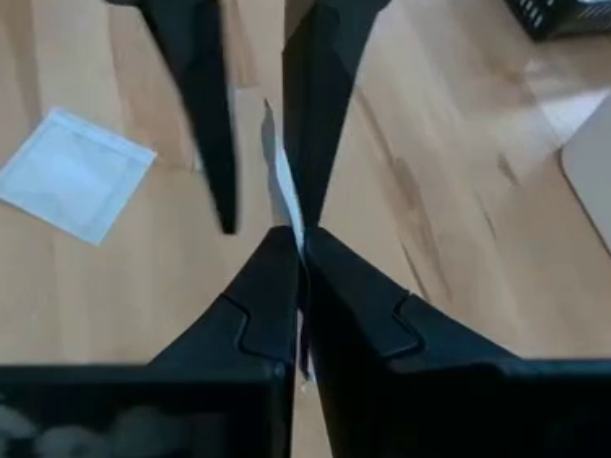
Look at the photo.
- the plain white square width estimate: 0.064 m
- the plain white square depth value: 0.278 m
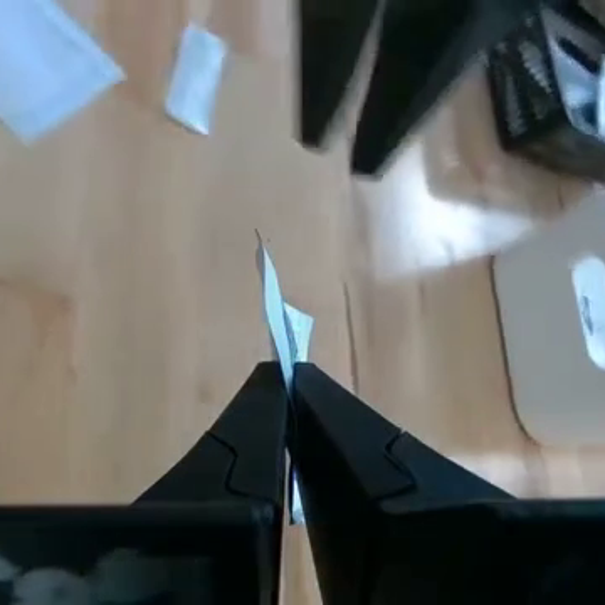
- the small white packet at (202, 51) width estimate: 0.022 m
- the small white packet at (202, 51) depth value: 0.269 m
